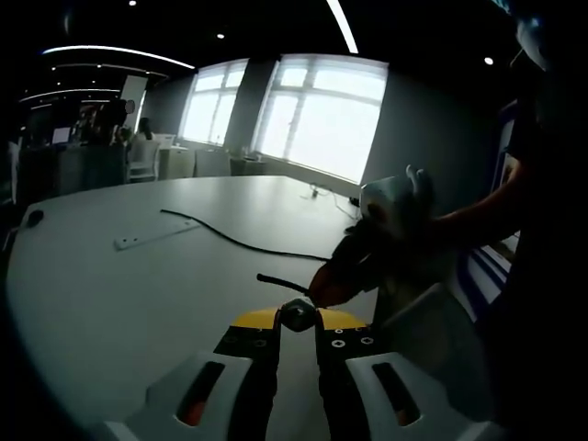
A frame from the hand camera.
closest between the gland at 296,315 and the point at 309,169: the gland at 296,315
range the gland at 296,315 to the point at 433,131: 8.3 feet
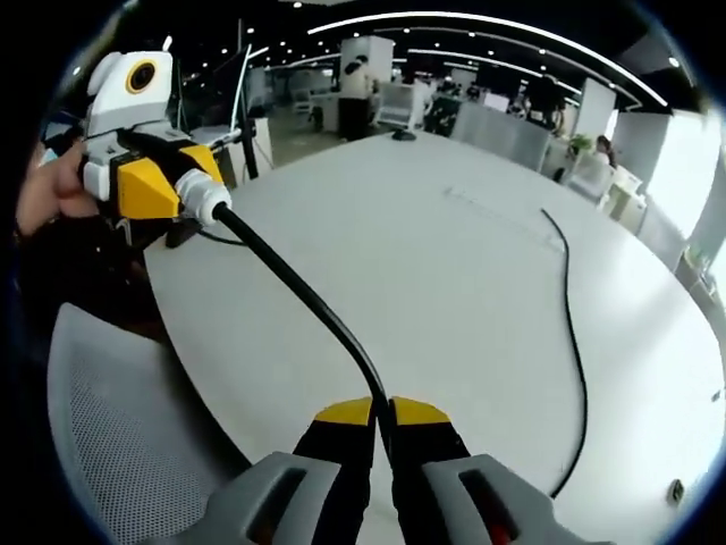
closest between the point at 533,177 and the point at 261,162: the point at 533,177
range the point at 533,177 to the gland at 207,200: 3.3 feet
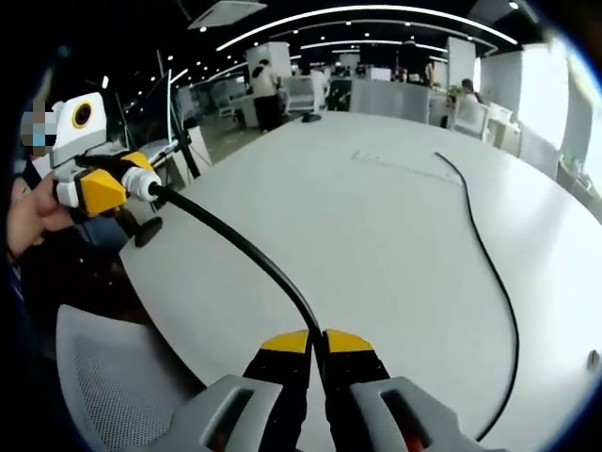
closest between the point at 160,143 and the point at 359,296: the point at 359,296
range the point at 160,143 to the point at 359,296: 2.3 feet
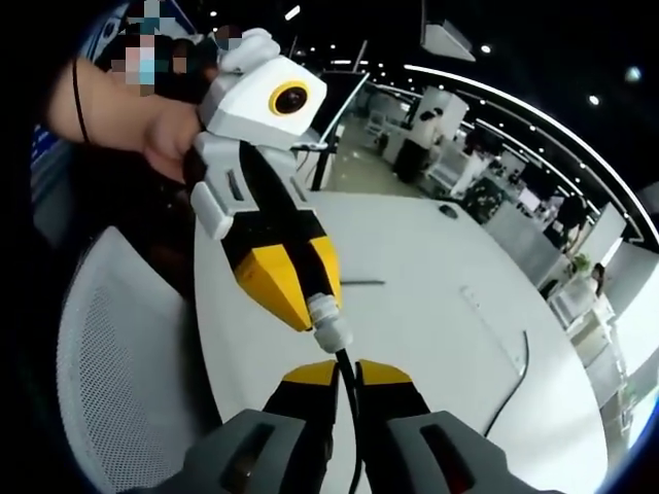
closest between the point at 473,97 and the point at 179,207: the point at 179,207
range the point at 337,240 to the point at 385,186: 8.9 feet
